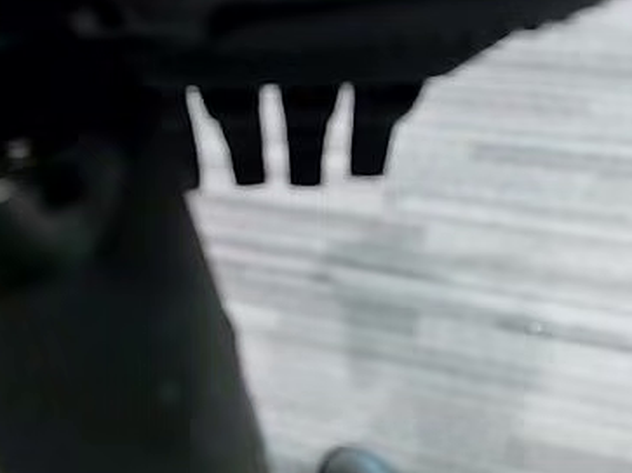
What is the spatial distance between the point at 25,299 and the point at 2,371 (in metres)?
0.012

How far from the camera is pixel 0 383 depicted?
72 millimetres

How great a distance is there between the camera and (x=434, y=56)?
0.068m

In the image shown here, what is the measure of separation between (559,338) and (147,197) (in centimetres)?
58.5

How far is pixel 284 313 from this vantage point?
62.9 centimetres

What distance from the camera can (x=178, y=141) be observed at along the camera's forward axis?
0.280ft

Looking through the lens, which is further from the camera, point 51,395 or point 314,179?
point 314,179

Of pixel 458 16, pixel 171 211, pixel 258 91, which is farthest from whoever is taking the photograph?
pixel 258 91

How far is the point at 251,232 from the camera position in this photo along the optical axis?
2.149 feet

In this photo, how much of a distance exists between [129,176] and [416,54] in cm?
4.3

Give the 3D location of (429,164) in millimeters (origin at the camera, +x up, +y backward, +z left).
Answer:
(89, -632, -136)

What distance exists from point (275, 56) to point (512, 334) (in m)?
0.576

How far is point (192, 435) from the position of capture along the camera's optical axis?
91mm

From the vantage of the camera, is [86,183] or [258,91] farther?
[258,91]

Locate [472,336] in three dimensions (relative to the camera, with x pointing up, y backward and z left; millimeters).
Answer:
(-107, -590, -170)

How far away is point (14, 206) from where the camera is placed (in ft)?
0.201

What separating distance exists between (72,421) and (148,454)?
15 mm

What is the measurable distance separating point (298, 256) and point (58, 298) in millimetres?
571

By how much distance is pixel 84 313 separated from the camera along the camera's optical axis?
7.1 centimetres

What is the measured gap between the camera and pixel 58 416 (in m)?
0.077

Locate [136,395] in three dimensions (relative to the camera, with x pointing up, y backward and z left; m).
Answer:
(-0.024, -0.081, 0.027)

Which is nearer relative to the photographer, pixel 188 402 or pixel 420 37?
pixel 420 37

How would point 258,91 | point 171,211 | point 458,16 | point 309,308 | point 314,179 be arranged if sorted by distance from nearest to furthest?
point 458,16 < point 171,211 < point 258,91 < point 314,179 < point 309,308
